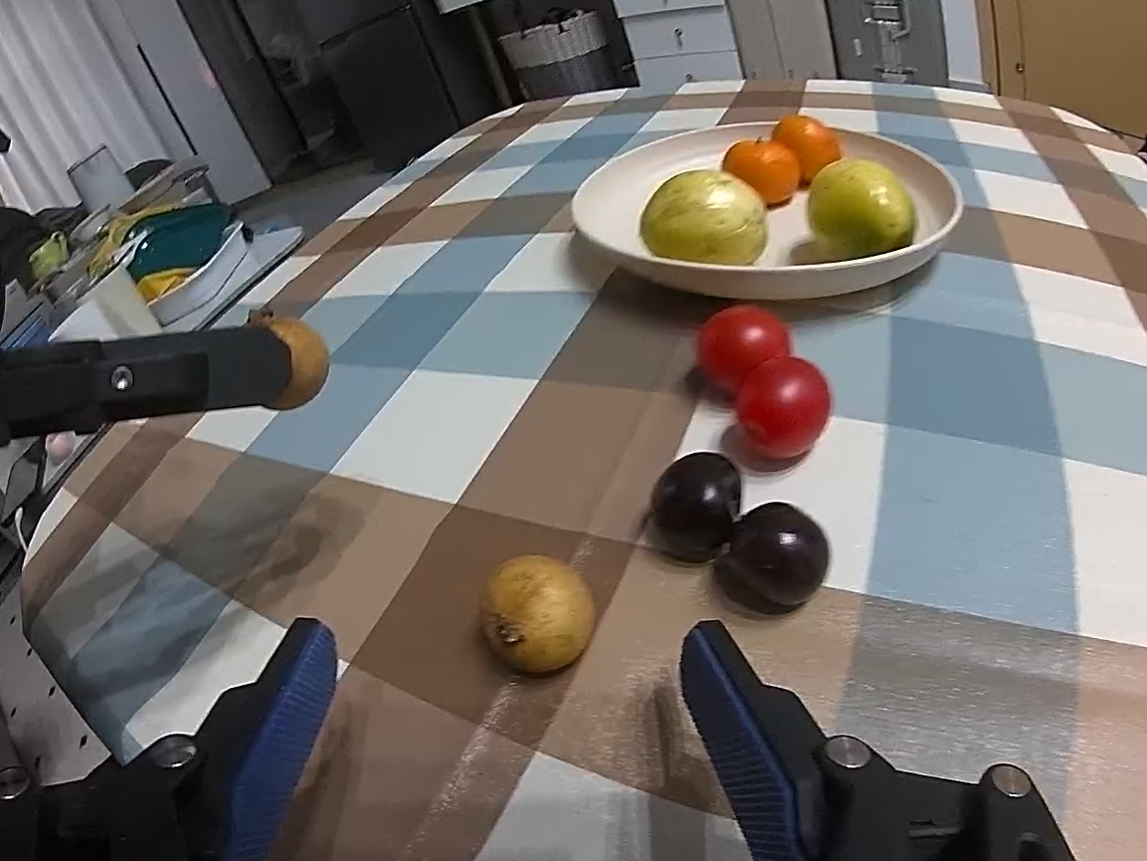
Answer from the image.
If the red tomato at pixel <784, 402> were turned to face the small brown fruit at pixel <535, 608>, would it be facing to the right or left in the photo? Answer: left
Hauling the red tomato at pixel <784, 402> over to the small brown fruit at pixel <535, 608>, which side of the red tomato at pixel <784, 402> is the leading side, right or left? Answer: left
